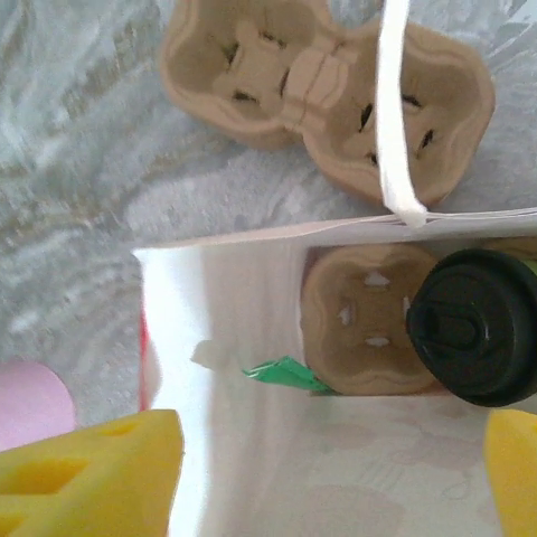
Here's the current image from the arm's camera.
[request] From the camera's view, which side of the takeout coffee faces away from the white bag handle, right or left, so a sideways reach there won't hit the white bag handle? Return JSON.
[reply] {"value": "right"}
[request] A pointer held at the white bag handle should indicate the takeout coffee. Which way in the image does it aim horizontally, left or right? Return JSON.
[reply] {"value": "right"}
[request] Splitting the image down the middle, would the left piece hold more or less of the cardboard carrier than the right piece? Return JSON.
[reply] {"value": "less"}
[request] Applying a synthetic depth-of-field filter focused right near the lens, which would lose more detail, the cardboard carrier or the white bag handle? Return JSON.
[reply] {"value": "the cardboard carrier"}
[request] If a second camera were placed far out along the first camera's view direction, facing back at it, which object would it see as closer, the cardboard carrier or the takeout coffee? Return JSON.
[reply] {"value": "the cardboard carrier"}
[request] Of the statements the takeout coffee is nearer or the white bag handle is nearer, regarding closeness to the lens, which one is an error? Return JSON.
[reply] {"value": "the takeout coffee is nearer"}
